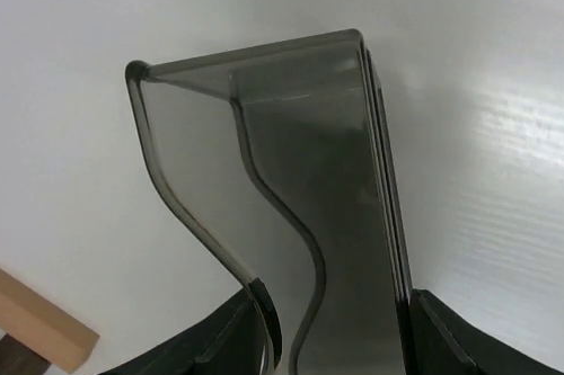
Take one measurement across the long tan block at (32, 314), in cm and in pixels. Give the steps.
True size ≈ 2.7 cm
Edge pixels: (17, 339), (43, 298)
Size in pixels = √((43 - 17)² + (339 - 298)²) = 49 px
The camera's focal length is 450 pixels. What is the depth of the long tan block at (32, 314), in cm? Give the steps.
Depth = focal length · true size / size in pixels = 450 · 2.7 / 49 = 24.8 cm
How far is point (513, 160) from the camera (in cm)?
19.0
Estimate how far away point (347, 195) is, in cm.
19.1
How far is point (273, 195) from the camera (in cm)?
19.5
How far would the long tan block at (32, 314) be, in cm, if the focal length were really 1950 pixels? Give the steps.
Depth = focal length · true size / size in pixels = 1950 · 2.7 / 49 = 107.4 cm
